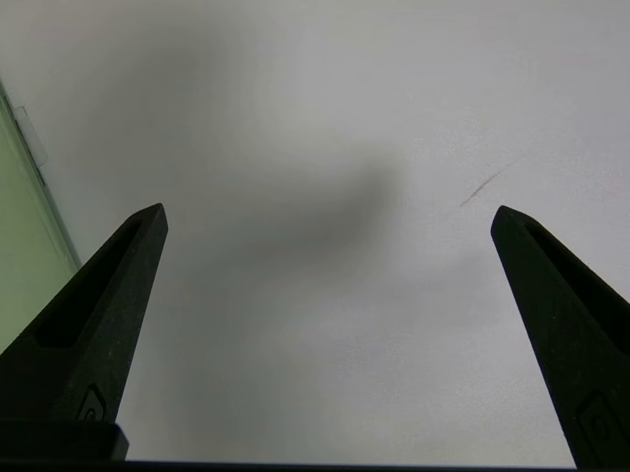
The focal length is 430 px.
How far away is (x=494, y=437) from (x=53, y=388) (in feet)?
0.715

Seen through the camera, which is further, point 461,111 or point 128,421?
point 128,421

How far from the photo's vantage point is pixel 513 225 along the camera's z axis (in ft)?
0.352

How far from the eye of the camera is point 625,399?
0.068 meters

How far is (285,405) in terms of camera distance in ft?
0.726

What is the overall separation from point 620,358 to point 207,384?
194 millimetres

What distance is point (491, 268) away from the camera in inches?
8.15

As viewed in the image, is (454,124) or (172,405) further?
(172,405)

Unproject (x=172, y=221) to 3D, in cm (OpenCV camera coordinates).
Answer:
(-7.3, -0.8, 21.2)

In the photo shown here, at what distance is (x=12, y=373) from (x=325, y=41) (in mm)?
183

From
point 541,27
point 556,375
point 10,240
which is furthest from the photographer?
point 10,240

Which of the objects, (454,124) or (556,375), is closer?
(556,375)

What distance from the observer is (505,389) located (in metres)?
0.214

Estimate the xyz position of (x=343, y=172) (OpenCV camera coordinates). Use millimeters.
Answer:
(13, -31, 205)

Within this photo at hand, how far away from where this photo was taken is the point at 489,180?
202 mm

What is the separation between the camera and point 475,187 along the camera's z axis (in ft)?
0.665

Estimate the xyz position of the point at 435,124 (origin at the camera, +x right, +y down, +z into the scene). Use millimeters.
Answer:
(55, -51, 200)

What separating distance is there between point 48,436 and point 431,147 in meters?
0.186

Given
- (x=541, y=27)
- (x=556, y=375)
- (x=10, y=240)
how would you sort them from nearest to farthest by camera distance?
1. (x=556, y=375)
2. (x=541, y=27)
3. (x=10, y=240)

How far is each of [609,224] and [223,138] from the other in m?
0.184

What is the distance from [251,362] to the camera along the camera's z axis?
21.9cm

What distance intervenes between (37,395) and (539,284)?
0.096 m

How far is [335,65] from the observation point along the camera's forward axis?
0.199 m
